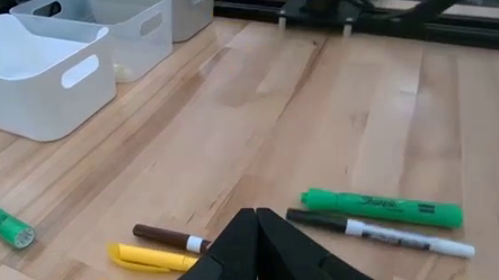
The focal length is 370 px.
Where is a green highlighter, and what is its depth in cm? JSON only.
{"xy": [418, 211], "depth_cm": 28.2}
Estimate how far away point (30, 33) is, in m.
0.487
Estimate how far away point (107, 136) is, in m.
0.397
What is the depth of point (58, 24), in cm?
45.6
